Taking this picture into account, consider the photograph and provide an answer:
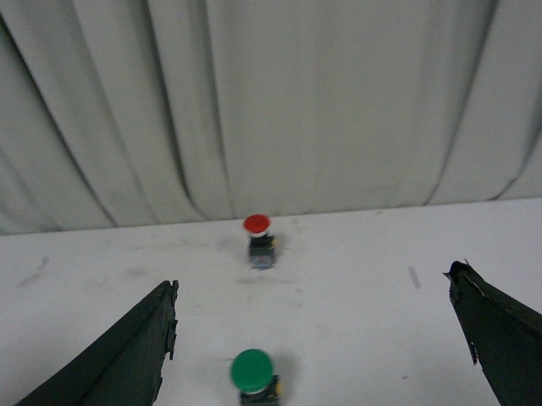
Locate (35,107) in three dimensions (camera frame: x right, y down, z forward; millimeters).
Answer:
(-333, -140, 471)

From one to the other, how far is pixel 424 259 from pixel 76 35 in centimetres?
54.6

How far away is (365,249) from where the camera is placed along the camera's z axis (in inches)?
19.97

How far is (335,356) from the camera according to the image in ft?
1.212

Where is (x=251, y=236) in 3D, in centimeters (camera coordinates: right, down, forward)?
(-2.7, 4.0, 46.3)

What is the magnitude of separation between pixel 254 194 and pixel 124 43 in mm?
278

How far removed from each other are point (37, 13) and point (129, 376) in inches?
19.03

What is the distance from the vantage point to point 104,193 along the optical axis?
55.9cm

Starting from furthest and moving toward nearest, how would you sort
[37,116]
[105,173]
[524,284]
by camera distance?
[105,173]
[37,116]
[524,284]

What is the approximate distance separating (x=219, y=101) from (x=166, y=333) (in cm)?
39.7

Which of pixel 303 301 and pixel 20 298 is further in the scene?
pixel 20 298

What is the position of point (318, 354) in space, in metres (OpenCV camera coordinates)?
(0.051, 0.164, 0.372)

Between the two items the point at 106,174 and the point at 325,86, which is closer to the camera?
the point at 325,86

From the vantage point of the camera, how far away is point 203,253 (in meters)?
0.539

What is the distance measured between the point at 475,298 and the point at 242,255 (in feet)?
1.481

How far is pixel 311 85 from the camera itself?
436 millimetres

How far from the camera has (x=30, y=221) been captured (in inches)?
24.36

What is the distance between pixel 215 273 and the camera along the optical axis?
497 mm

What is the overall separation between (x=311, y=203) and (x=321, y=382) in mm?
293

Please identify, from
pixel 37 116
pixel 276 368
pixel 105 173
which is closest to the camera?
pixel 276 368

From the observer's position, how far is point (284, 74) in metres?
0.428

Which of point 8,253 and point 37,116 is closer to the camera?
point 37,116

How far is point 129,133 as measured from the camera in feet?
1.568
